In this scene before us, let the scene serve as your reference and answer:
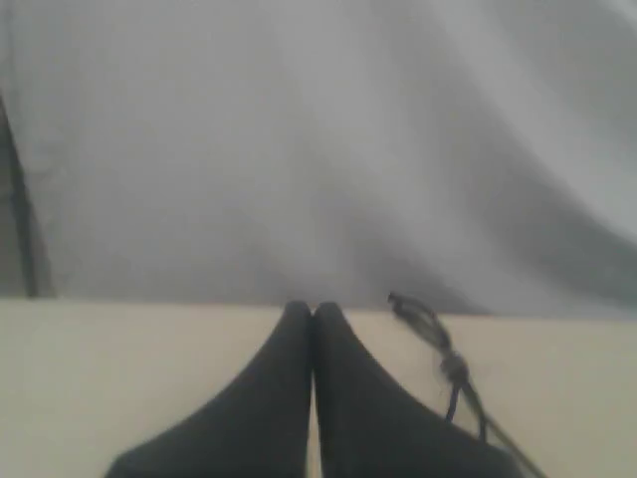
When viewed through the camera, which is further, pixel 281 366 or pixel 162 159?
pixel 162 159

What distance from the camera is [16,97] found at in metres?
0.703

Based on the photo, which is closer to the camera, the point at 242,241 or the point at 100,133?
the point at 100,133

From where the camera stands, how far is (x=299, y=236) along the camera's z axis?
81.0cm

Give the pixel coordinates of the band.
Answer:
[453, 368]

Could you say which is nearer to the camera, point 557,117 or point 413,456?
point 413,456

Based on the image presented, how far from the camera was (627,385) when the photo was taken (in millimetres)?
630

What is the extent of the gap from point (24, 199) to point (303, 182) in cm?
45.9

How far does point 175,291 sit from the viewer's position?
85.8cm

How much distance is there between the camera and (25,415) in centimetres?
44.8

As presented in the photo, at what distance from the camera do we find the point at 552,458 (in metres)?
0.498

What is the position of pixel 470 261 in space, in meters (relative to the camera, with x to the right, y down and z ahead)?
(0.268, 0.077, 0.855)

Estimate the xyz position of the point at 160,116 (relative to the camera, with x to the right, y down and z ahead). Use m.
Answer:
(-0.228, -0.148, 0.719)

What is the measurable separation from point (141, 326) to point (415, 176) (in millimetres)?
451

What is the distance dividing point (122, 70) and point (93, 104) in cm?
6.9

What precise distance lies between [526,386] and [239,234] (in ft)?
1.535

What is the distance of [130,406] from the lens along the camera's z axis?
47.6 centimetres

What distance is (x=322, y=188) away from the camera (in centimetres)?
77.2
